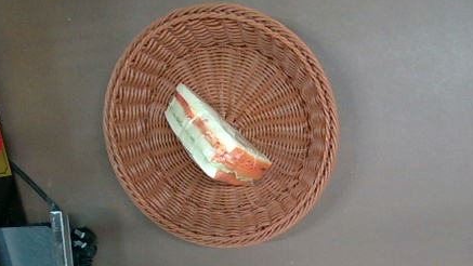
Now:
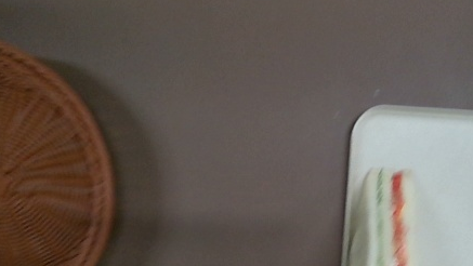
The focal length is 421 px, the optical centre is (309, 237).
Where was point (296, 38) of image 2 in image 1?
out of view
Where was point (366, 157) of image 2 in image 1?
out of view
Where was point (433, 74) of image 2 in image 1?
out of view
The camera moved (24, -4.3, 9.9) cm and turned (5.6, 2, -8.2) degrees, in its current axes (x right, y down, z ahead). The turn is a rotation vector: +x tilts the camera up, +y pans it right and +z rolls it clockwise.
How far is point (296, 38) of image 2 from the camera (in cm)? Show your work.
Same point in image 1: out of view, so can't triangulate
Depth: about 46.2 cm
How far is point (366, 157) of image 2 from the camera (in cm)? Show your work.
Same point in image 1: out of view, so can't triangulate
Depth: about 47.9 cm
